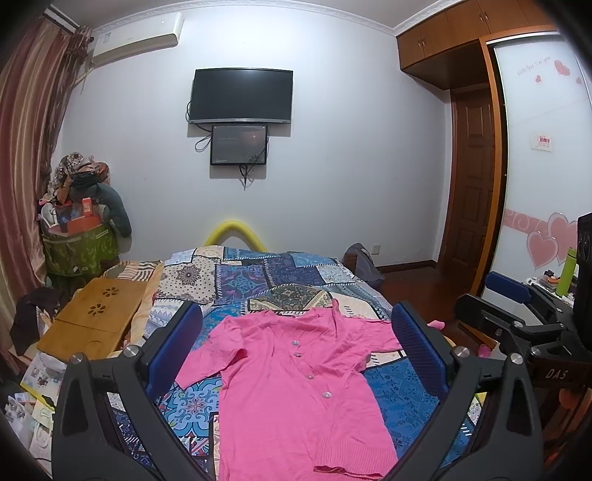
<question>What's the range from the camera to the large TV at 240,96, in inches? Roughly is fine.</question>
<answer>52 in.</answer>
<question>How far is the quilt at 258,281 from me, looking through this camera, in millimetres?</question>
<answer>830 mm.</answer>
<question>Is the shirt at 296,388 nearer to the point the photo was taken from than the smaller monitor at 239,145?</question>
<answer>Yes.</answer>
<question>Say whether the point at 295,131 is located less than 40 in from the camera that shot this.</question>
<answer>No.</answer>
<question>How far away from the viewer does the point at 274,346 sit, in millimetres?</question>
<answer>428 mm.</answer>
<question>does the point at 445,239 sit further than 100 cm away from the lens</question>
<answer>Yes.</answer>
